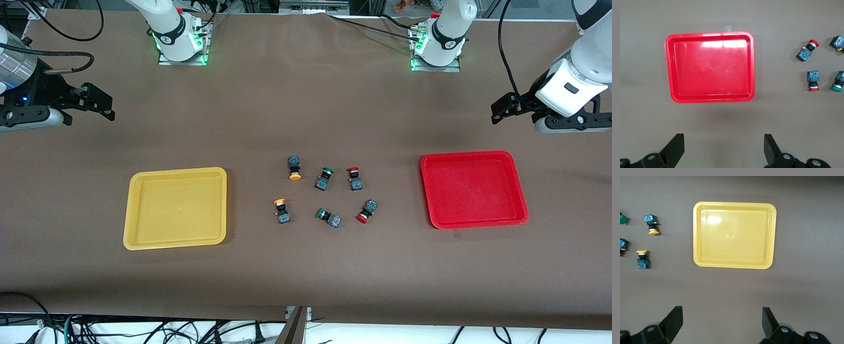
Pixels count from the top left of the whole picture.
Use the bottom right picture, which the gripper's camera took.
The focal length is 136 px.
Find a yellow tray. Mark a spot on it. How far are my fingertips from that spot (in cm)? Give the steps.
Where the fingertips would meet: at (723, 309), depth: about 16.4 cm
Yellow tray: at (735, 204), depth: about 54.5 cm
Ahead = object depth - fingertip depth = 54.5 - 16.4 = 38.1 cm
Right of the fingertips: about 1.9 cm
Down from the fingertips: about -28.4 cm
Distance = sqrt(ahead^2 + right^2 + down^2) = sqrt(38.1^2 + 1.9^2 + (-28.4)^2) = 47.6 cm
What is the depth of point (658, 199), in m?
0.575
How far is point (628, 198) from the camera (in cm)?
57.9
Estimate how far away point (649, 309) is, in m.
0.650
